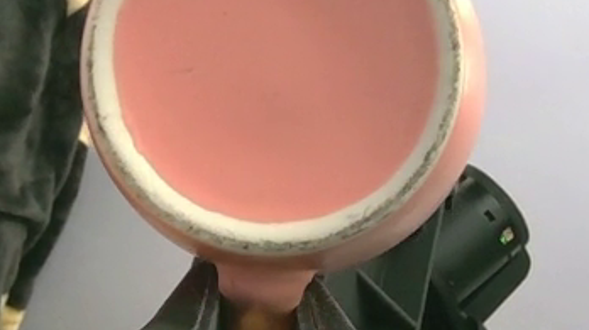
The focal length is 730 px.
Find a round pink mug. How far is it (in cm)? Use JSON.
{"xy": [283, 48], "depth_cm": 10.5}
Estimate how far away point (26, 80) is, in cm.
67.4
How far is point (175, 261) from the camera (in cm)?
83.7
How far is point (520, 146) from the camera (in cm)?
80.5
